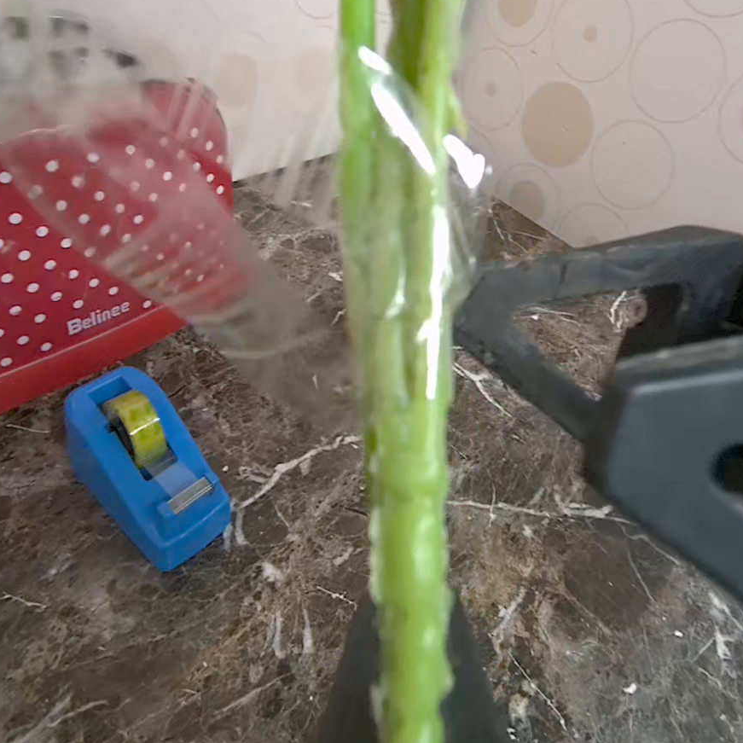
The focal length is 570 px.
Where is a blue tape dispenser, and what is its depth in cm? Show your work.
Position in the image: (135, 456)
Opposite edges: (88, 383), (196, 553)
Size in pixels = √((196 − 88)² + (553 − 383)²) = 201 px
Actual size ≈ 12.3 cm
Distance = focal length × actual size ÷ size in pixels = 570 × 12.3 ÷ 201 = 34.9 cm
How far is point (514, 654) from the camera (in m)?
0.354
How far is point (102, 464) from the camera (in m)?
0.343
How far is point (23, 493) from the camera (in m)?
0.359
